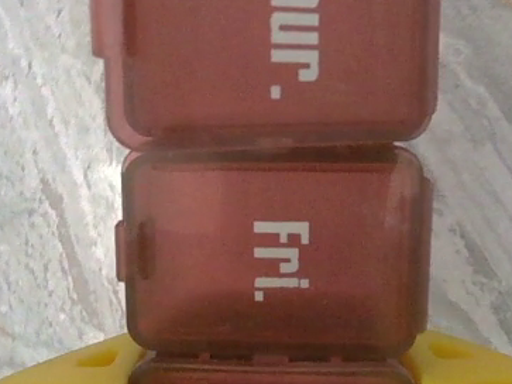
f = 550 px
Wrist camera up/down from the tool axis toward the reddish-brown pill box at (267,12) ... up
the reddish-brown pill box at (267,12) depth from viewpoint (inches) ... 2.6
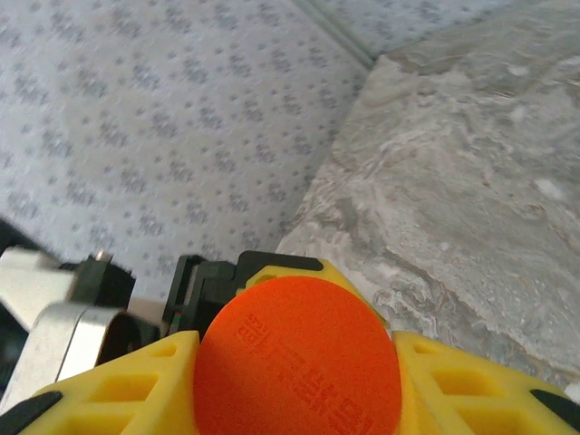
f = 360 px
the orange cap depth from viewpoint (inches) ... 3.1
